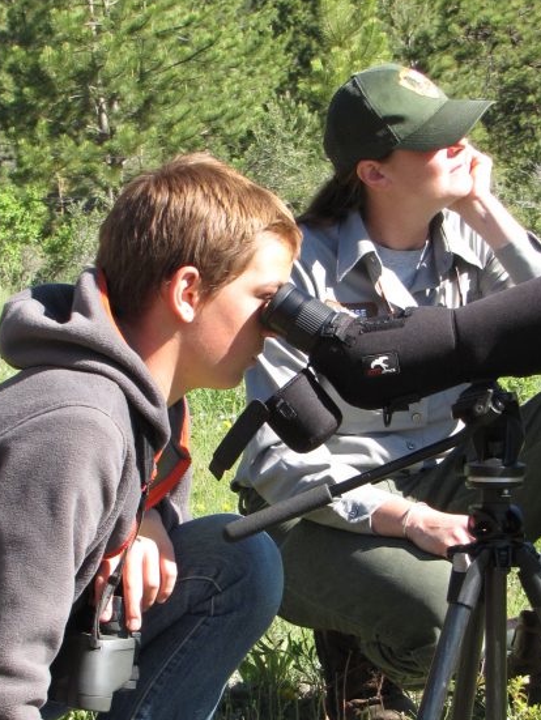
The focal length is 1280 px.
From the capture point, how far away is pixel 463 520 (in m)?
2.68

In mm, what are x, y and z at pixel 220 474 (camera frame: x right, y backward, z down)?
(-85, -2166, 195)

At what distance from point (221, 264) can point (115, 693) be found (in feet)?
2.64

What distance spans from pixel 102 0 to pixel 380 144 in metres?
15.5

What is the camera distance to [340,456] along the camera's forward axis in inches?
113

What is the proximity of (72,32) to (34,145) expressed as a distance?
1.66 m

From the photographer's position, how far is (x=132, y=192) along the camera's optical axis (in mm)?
2118

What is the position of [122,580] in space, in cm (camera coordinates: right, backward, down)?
(-25, -211, 37)

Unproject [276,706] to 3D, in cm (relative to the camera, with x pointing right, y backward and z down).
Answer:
(1, -304, 84)

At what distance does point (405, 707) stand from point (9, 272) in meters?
12.8

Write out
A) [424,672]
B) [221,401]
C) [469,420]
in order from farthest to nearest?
[221,401] > [424,672] > [469,420]

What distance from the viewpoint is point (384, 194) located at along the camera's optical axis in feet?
9.84

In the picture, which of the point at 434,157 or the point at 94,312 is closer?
the point at 94,312

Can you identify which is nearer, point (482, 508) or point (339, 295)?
point (482, 508)

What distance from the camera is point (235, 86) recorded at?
63.0 feet

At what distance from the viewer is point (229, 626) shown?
232 centimetres

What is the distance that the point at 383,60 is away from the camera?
1608 centimetres

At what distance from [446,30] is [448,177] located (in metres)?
13.7

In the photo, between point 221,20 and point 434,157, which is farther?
point 221,20

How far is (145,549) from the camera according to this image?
2165mm

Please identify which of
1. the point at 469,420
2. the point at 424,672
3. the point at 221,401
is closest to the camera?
the point at 469,420

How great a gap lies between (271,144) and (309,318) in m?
16.2

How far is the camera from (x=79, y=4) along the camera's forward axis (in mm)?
17533
